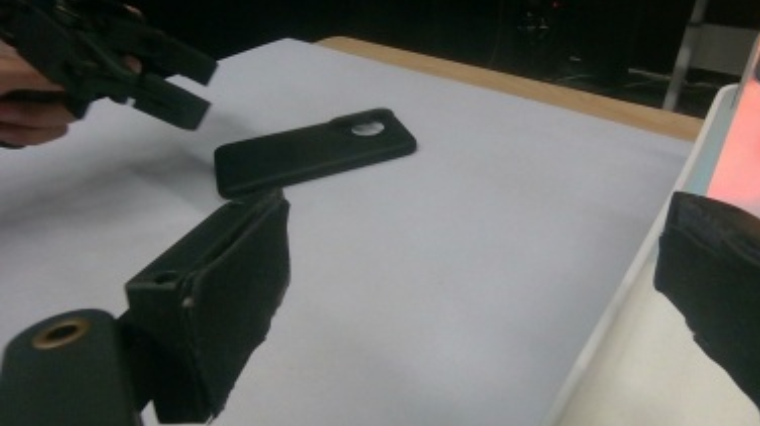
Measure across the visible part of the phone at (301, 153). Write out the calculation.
Real span ≈ 16.1 cm
Edges: (216, 174), (405, 129)
Span in the image = √((405 - 216)² + (174 - 129)²) = 194 px
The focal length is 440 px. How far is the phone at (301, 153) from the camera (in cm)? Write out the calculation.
Distance from the camera = focal length · real span / span in the image = 440 · 16.1 / 194 = 36.5 cm
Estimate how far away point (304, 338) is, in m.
0.233
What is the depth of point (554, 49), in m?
2.021
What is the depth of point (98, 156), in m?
0.395
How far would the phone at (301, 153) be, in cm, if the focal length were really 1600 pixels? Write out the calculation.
Distance from the camera = focal length · real span / span in the image = 1600 · 16.1 / 194 = 132.8 cm
